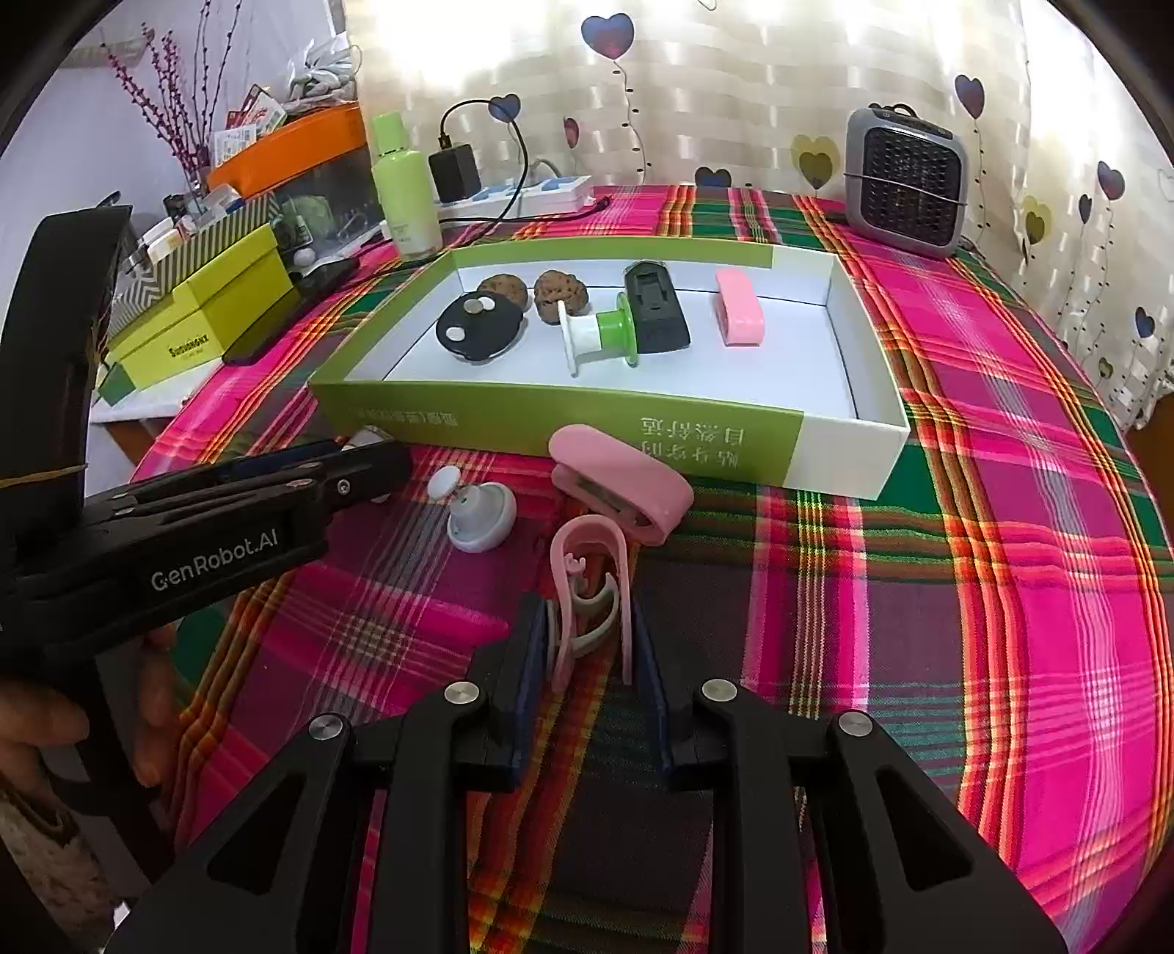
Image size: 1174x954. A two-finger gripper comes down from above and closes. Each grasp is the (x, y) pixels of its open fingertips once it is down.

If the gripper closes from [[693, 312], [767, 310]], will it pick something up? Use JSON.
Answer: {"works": true}

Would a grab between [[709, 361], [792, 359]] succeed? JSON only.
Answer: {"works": false, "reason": "misses"}

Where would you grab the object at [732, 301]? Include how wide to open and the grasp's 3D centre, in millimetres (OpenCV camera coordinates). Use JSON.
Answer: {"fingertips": [[697, 324], [773, 322]], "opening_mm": 40, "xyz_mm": [77, -86, 208]}

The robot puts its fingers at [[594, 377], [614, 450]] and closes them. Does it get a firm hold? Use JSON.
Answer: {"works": false, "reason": "misses"}

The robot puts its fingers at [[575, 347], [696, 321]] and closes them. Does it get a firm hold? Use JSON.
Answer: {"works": false, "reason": "finger_hits_object"}

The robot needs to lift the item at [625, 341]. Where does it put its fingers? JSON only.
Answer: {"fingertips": [[556, 341], [662, 373]]}

